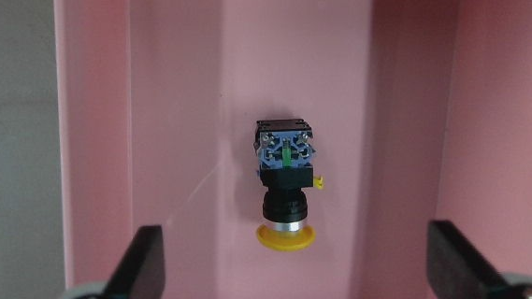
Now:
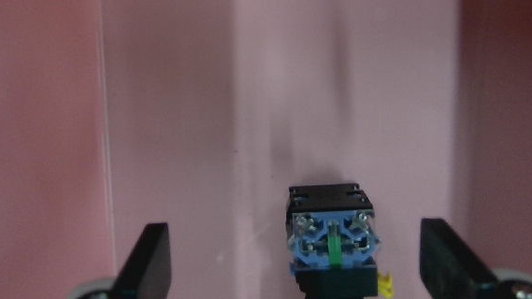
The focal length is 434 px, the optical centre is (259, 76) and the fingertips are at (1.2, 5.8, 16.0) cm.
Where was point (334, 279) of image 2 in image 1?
[285, 176]
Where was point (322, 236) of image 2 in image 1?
[278, 148]
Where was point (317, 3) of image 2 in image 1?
out of view
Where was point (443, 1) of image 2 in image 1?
out of view
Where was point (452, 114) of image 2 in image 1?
[366, 75]
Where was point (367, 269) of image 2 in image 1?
[307, 169]
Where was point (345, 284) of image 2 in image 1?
[292, 179]
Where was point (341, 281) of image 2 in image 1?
[290, 177]
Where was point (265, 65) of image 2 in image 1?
[243, 37]
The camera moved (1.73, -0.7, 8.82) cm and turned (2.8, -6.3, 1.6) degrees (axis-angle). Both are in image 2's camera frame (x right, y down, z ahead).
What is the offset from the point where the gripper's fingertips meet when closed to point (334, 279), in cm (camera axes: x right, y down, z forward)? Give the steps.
Same point in image 1: (285, 176)
Lens distortion: small
Corrected for the turn = (285, 176) rotated by (-2.8, 6.3, -1.6) degrees = (337, 199)
Parallax in y = 199 − 279 = -80 px
Pixels from centre = 199 − 76 = 123 px
Depth = (focal length × move down − pixels from centre × move ahead) ÷ parallax = (434 × (-0.7) − 123 × 8.82) ÷ (-80) = (-303.8 − 1084.86) ÷ (-80) = -1388.66 ÷ (-80) = 17.4 cm
Right of the camera = (x − centre x) × depth ÷ focal length = (334 − 259) × 17.4 ÷ 434 = 3.0 cm
Down from the camera = (y − centre y) × depth ÷ focal length = (279 − 76) × 17.4 ÷ 434 = 8.1 cm
Offset = (right, down, depth) − fingertips = (3.0, 8.1, 17.4) − (1.2, 5.8, 16.0) = (1.8, 2.3, 1.4) cm
Would closing now pinch that exact spot? no
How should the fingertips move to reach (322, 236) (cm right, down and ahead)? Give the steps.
Same point in image 1: (278, 148)
Lens distortion: small
Corrected for the turn = (278, 148) rotated by (-2.8, 6.3, -1.6) degrees = (329, 170)
Parallax in y = 170 − 236 = -66 px
Pixels from centre = 170 − 76 = 94 px
Depth = (focal length × move down − pixels from centre × move ahead) ÷ parallax = (434 × (-0.7) − 94 × 8.82) ÷ (-66) = (-303.8 − 829.08) ÷ (-66) = -1132.88 ÷ (-66) = 17.2 cm
Right of the camera = (x − centre x) × depth ÷ focal length = (322 − 259) × 17.2 ÷ 434 = 2.5 cm
Down from the camera = (y − centre y) × depth ÷ focal length = (236 − 76) × 17.2 ÷ 434 = 6.3 cm
Offset = (right, down, depth) − fingertips = (2.5, 6.3, 17.2) − (1.2, 5.8, 16.0) = (1.3, 0.5, 1.2) cm
Would closing now pinch that exact spot? maybe
